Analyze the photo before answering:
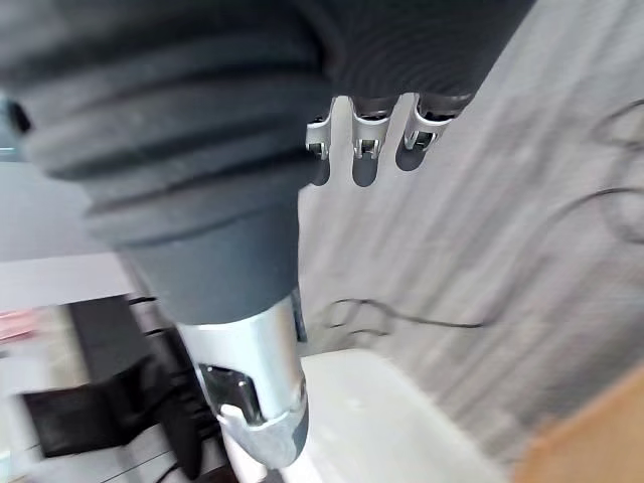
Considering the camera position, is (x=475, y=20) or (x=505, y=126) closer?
(x=475, y=20)

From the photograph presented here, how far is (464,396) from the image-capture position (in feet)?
2.584

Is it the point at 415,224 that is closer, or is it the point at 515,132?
the point at 515,132

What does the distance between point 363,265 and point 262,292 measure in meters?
0.956

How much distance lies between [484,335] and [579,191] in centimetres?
36.3

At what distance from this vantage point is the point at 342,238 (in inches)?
41.95

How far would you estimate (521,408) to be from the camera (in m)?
0.685

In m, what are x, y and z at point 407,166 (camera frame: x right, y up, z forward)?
(0.051, 0.048, 0.169)

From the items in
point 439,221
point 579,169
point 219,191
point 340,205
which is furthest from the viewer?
point 340,205

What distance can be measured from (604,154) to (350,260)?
2.236ft

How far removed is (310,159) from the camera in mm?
57

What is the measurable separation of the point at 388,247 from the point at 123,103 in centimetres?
89.8

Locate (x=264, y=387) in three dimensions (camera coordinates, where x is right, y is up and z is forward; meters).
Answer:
(-0.014, -0.036, 0.080)

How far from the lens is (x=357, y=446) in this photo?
0.583 m

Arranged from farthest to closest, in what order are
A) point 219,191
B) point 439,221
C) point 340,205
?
1. point 340,205
2. point 439,221
3. point 219,191

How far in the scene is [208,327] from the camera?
2.66 inches

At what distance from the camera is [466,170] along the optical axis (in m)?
0.690

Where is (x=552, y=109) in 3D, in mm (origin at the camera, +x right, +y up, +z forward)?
(435, 264, 552)

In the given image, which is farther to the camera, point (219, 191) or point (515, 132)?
point (515, 132)

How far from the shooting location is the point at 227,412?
0.083 m

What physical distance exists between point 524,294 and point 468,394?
0.317 m

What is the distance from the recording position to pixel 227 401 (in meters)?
0.081

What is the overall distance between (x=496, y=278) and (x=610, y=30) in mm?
470
